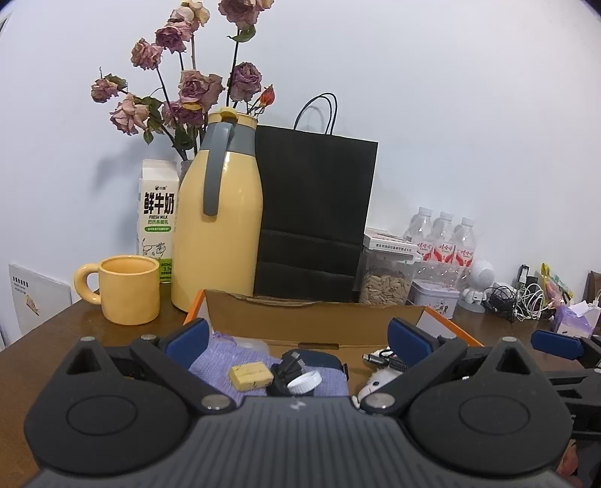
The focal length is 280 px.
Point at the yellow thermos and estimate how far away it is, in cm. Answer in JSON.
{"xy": [218, 225], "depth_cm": 37.7}
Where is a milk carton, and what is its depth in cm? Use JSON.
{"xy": [158, 221], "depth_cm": 46.4}
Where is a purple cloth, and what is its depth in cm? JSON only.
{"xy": [222, 360], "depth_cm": 22.2}
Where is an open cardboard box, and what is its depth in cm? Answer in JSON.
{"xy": [316, 319], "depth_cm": 36.5}
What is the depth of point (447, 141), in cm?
59.2
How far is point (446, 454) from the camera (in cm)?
3.8
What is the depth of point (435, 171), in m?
0.609
